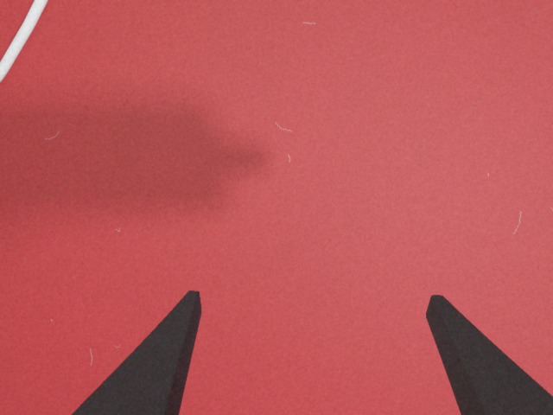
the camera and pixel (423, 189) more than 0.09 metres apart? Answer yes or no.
yes
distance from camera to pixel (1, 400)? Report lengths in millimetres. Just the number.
277
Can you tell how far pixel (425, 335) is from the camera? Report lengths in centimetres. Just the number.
25.4
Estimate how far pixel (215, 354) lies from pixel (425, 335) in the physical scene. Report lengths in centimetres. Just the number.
13.4
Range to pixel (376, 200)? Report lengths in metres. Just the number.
0.227
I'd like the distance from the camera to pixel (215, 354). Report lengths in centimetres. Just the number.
26.1
